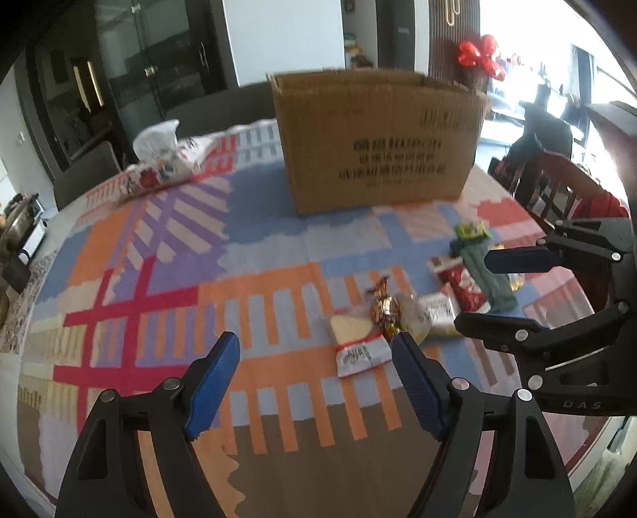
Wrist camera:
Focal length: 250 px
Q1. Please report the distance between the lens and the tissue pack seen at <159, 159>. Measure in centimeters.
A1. 34.9 centimeters, roughly.

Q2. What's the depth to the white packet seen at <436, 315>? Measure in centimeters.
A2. Roughly 16.5 centimeters.

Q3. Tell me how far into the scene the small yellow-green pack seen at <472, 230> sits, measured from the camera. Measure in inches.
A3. Around 9.3 inches.

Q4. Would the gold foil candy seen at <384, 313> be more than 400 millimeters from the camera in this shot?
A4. No.

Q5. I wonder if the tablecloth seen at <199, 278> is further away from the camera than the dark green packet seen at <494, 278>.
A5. Yes.

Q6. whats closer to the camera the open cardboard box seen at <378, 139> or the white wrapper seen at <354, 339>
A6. The white wrapper is closer.

